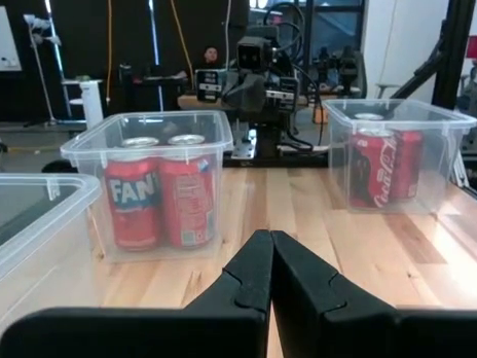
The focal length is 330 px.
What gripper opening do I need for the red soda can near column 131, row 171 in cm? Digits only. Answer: 5.0
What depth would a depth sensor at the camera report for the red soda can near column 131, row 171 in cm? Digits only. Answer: 32.4
